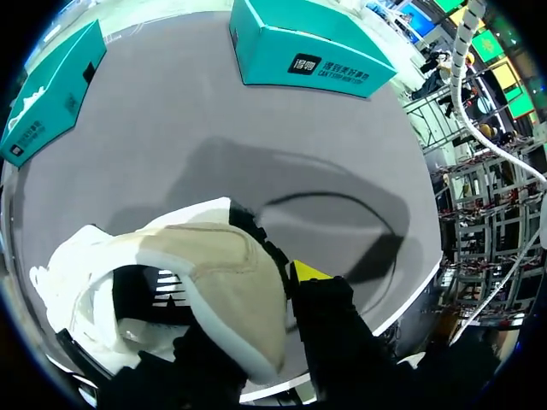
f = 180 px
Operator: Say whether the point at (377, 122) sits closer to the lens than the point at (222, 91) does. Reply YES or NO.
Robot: NO.
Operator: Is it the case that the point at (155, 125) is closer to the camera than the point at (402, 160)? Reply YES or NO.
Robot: YES.
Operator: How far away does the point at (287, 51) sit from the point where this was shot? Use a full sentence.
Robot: The camera sees the point at (287, 51) at a depth of 24 centimetres.
